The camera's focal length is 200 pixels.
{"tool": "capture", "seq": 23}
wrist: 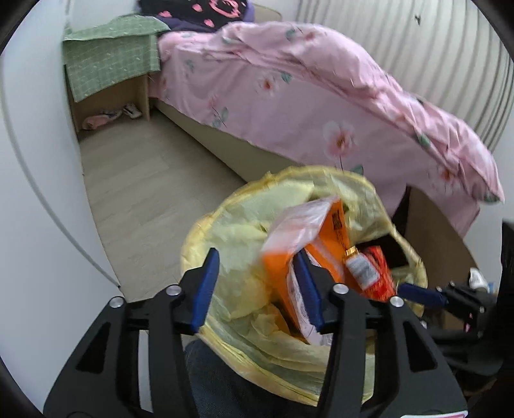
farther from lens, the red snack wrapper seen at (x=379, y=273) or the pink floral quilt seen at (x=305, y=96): pink floral quilt
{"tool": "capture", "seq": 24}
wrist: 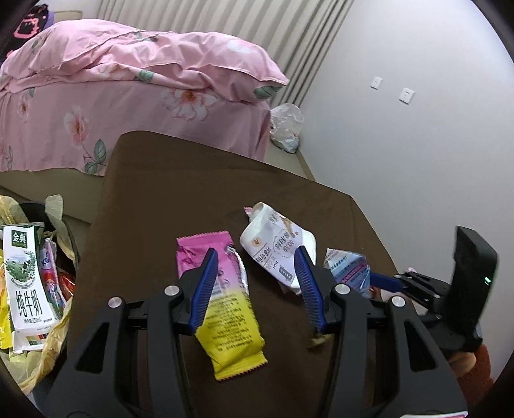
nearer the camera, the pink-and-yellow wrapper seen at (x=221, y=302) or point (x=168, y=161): pink-and-yellow wrapper seen at (x=221, y=302)
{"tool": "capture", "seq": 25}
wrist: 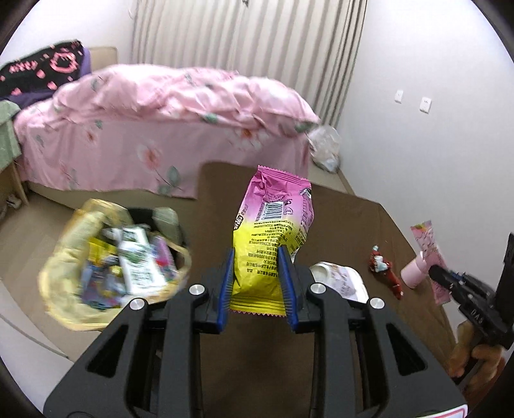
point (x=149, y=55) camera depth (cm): 167
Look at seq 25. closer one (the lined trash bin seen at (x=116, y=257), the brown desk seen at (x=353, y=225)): lined trash bin
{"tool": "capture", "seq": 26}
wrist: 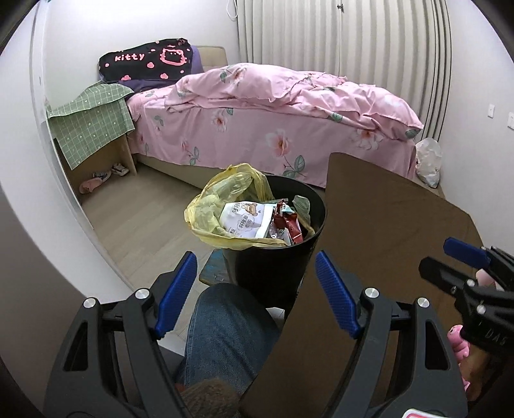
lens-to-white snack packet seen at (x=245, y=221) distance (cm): 34
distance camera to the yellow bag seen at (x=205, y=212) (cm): 33
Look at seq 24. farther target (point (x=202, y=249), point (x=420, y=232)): point (x=420, y=232)
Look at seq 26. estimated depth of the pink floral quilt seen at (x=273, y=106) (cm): 63
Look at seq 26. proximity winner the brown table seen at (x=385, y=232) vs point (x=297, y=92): brown table seen at (x=385, y=232)
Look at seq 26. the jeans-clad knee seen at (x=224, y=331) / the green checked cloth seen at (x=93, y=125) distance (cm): 147
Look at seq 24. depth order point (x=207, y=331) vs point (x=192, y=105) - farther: point (x=192, y=105)
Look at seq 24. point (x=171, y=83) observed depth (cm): 31
